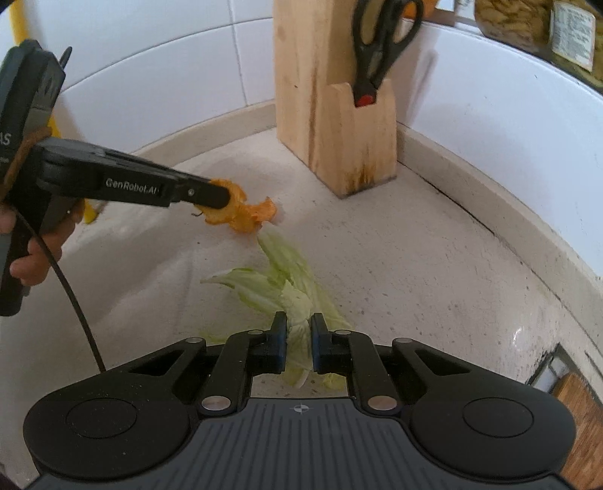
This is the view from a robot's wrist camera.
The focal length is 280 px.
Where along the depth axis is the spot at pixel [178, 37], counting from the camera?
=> Approx. 0.237 m.
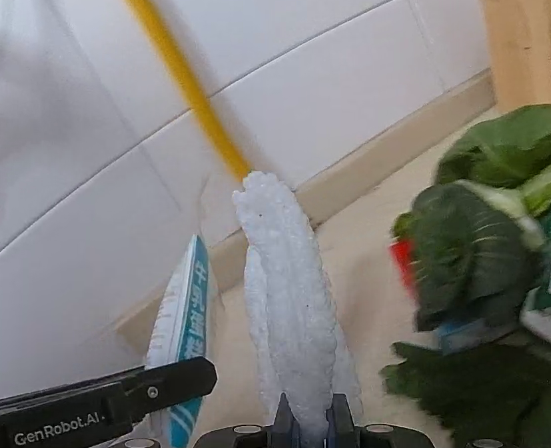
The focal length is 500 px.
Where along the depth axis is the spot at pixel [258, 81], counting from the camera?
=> Approx. 0.464 m.
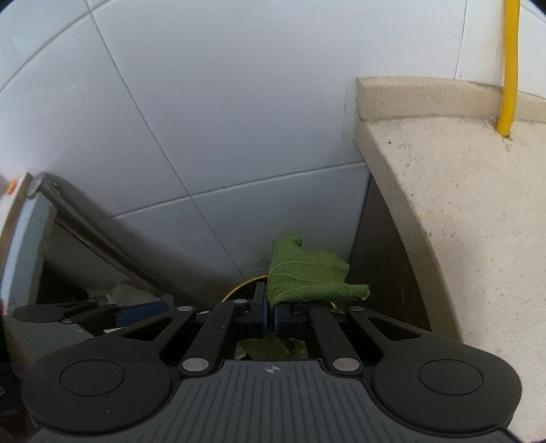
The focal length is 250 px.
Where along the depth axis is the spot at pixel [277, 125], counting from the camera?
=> Approx. 0.236 m.
